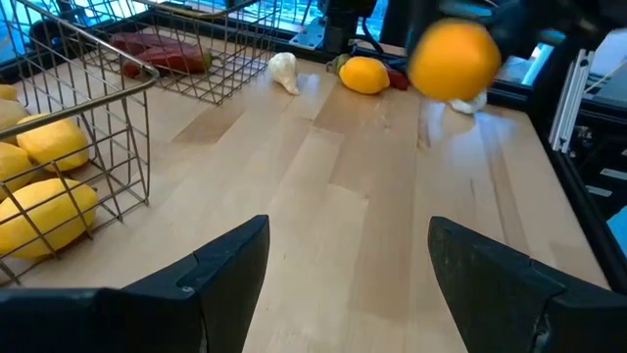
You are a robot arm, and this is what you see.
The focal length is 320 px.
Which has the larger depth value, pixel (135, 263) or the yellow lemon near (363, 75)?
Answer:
yellow lemon near (363, 75)
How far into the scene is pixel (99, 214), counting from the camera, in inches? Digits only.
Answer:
11
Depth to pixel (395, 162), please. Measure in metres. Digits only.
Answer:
0.40
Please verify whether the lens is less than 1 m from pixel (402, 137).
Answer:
yes
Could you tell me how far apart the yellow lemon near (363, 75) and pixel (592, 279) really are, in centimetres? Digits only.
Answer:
38
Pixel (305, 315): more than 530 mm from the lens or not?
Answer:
no
